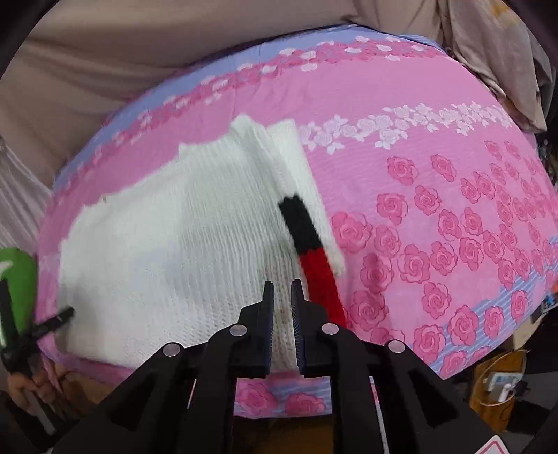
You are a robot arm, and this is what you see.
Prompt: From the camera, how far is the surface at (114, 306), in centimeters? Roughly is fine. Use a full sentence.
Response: The distance between the lens and the surface at (114, 306) is 20 cm.

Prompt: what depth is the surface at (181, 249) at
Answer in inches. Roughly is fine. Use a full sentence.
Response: The surface at (181, 249) sits 8 in from the camera.

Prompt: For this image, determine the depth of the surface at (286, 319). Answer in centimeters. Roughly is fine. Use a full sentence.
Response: The distance from the camera to the surface at (286, 319) is 15 cm.

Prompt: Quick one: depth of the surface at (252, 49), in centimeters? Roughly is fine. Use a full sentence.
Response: The distance between the lens and the surface at (252, 49) is 40 cm.

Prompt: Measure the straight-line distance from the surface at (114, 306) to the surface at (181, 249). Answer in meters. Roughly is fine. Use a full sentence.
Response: The vector from the surface at (114, 306) to the surface at (181, 249) has a length of 0.13 m.

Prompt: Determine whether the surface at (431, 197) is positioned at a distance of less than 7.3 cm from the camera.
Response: no

